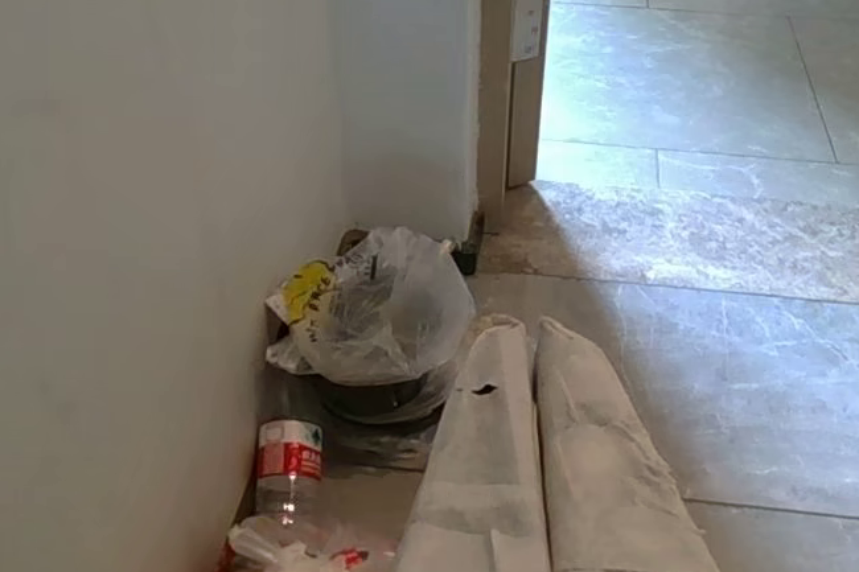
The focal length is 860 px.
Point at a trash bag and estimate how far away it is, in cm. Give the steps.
Pixel: (373, 305)
Endpoints: (270, 307), (473, 307)
Size in pixels = 473 − 270 = 203 px
Real size ≈ 20.6 cm
Distance from the camera = focal length × real size / size in pixels = 860 × 20.6 / 203 = 87.3 cm
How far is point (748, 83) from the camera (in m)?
1.629
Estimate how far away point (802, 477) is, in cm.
95.0
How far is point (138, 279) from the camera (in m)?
0.591
